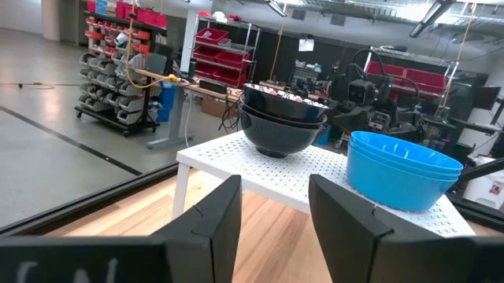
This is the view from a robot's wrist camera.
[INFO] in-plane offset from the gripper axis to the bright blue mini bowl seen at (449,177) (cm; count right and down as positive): (17.8, 5.8)
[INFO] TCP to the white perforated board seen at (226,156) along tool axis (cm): 18.7
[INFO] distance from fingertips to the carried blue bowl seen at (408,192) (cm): 20.8
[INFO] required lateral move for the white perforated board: left
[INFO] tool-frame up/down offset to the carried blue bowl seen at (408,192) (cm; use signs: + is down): 7.8
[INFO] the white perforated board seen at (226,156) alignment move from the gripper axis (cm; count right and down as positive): (-4.4, 6.4)
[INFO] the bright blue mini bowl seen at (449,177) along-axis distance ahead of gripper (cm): 12.3
